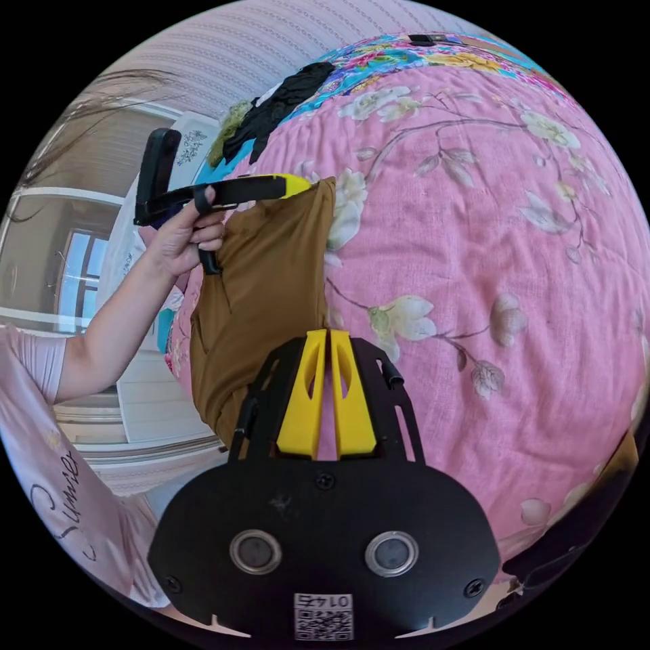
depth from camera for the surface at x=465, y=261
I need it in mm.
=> It's 113 mm away.
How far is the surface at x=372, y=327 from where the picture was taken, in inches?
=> Looks like 5.9 in.
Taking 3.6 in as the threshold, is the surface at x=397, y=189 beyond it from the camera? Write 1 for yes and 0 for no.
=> 1
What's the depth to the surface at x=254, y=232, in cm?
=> Maybe 24.3 cm.
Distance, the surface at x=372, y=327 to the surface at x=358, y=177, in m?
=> About 0.172 m, straight-line.
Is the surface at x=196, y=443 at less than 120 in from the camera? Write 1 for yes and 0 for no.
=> 1
